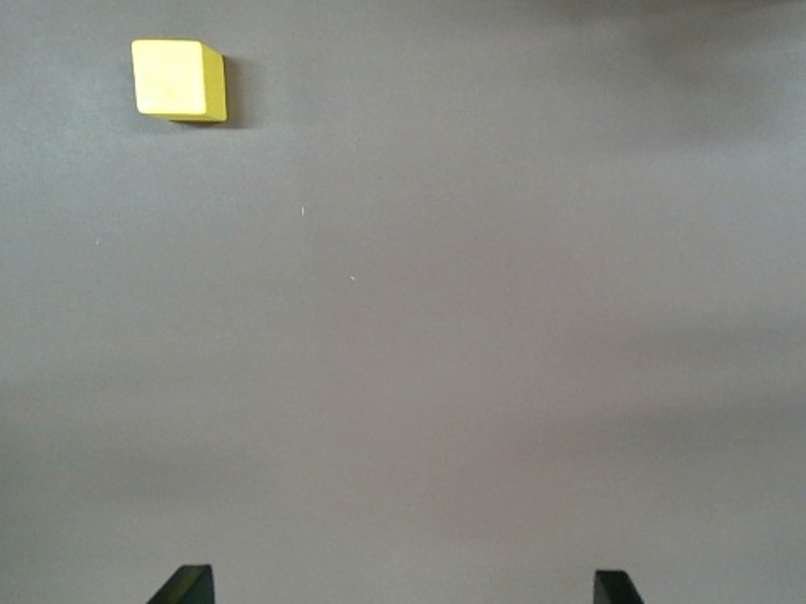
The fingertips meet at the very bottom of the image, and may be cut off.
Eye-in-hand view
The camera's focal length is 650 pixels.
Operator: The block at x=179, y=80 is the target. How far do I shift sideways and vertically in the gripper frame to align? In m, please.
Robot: 0.181 m to the left / 0.217 m up
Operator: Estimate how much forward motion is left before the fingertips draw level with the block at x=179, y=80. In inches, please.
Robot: ~12.7 in
